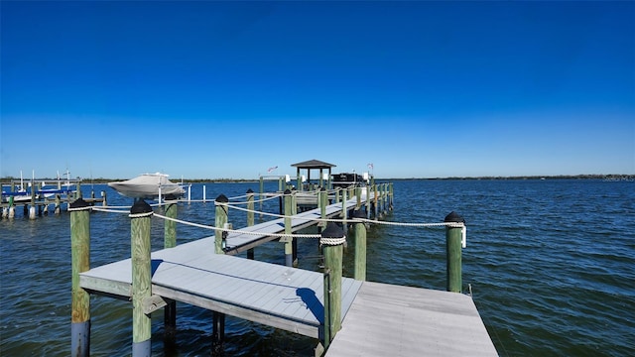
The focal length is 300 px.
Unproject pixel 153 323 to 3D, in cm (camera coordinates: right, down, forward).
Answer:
(-378, 335, 690)

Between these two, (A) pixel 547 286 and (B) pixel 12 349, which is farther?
(A) pixel 547 286

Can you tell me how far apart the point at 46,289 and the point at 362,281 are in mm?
9653

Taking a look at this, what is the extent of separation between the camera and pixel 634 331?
20.8 ft

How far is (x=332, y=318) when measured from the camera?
353cm

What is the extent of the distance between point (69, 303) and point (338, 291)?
27.3ft

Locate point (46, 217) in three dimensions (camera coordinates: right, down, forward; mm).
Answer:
(-21591, 3118, 23859)

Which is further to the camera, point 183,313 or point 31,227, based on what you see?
point 31,227

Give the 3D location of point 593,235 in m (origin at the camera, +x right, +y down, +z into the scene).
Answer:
(15.00, 3.10, 16.28)

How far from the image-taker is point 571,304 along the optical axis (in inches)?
302

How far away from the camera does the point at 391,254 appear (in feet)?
42.4

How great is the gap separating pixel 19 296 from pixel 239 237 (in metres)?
6.24

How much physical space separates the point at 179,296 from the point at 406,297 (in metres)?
3.57

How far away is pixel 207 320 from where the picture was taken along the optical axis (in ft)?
23.3

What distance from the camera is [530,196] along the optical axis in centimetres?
4706

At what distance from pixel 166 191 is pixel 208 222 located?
34.4 ft

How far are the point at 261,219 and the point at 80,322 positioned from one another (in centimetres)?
1689

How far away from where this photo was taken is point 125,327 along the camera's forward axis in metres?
6.70

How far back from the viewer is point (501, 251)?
12938mm

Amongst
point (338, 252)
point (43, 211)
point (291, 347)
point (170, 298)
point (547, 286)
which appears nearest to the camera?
point (338, 252)

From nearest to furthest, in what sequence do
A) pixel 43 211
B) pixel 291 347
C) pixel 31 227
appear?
1. pixel 291 347
2. pixel 31 227
3. pixel 43 211

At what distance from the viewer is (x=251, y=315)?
4242mm

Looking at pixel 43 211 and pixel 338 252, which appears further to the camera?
pixel 43 211
